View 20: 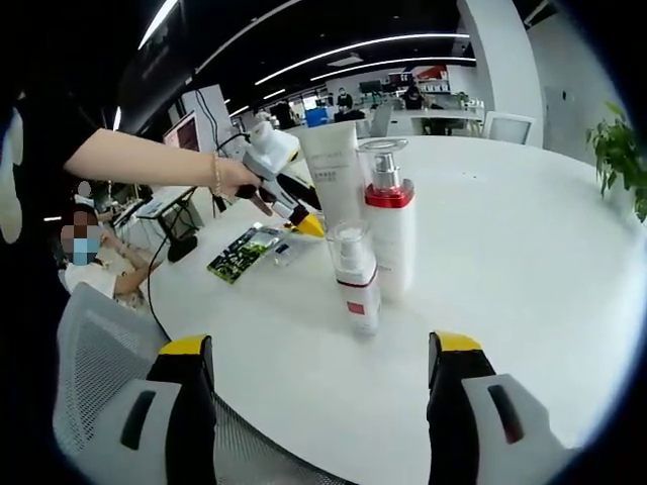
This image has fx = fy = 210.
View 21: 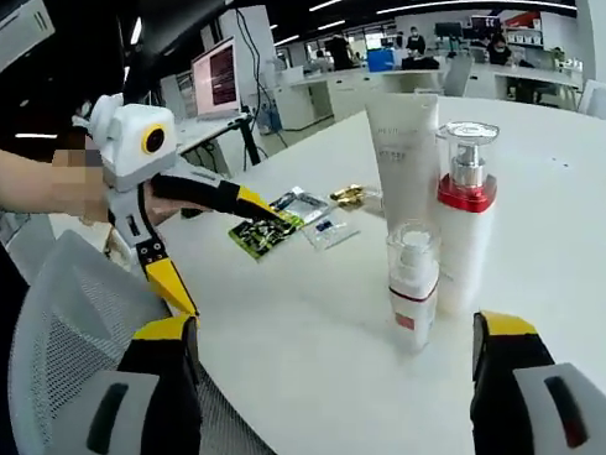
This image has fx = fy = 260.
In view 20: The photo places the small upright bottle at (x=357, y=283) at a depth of 15.6 cm.
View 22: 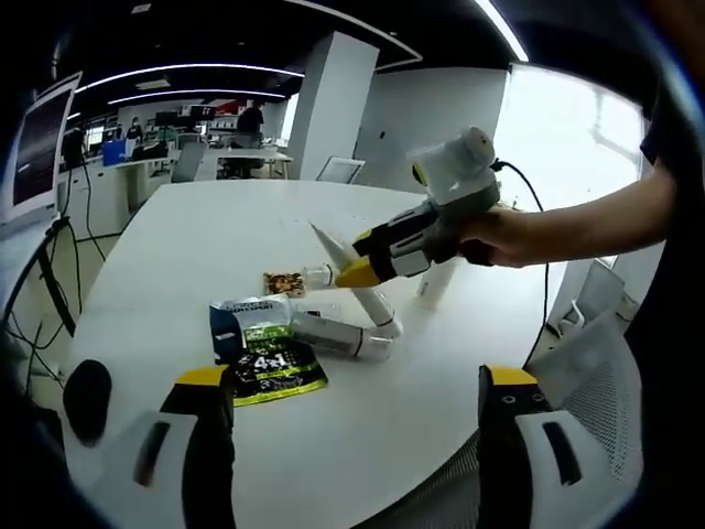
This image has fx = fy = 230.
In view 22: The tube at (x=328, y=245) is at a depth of 24.3 cm.
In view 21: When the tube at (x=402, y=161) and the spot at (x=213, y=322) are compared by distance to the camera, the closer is the tube at (x=402, y=161).
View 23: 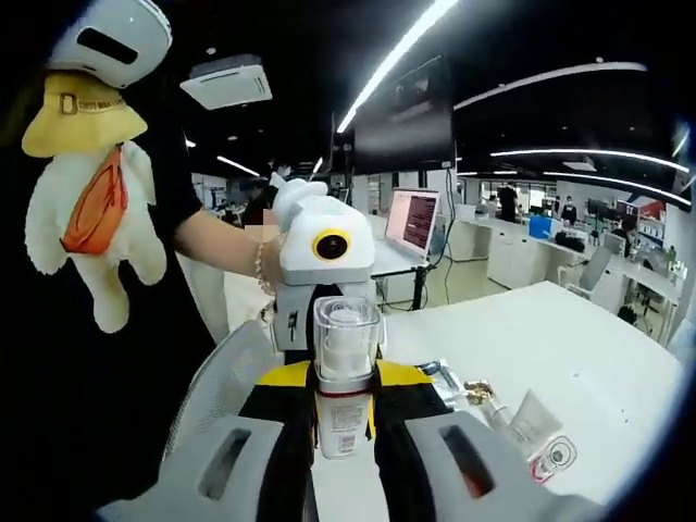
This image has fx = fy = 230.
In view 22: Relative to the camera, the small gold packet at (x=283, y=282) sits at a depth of 36.6 cm.
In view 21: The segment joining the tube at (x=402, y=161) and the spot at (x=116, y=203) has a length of 24.1 cm.
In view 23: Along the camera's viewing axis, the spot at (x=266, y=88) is 204.1 cm out.
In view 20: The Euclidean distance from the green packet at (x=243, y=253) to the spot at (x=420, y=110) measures 317.2 cm.
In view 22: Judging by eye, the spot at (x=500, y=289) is 52.0 cm from the camera.
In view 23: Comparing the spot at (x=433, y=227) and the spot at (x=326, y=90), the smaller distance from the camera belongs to the spot at (x=433, y=227).
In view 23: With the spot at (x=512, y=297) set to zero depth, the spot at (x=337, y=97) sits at 215.1 cm.
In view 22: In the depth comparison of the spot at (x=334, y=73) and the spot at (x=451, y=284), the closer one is the spot at (x=451, y=284).
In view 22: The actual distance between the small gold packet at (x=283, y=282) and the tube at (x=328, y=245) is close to 16.0 cm.
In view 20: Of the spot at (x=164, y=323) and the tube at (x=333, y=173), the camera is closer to the tube at (x=333, y=173).
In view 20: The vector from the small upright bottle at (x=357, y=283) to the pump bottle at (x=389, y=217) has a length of 5.9 cm.
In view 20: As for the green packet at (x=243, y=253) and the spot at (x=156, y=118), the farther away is the spot at (x=156, y=118).
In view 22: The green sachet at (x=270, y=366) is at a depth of 22.3 cm.
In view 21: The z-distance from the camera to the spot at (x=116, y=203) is 19.0 cm.
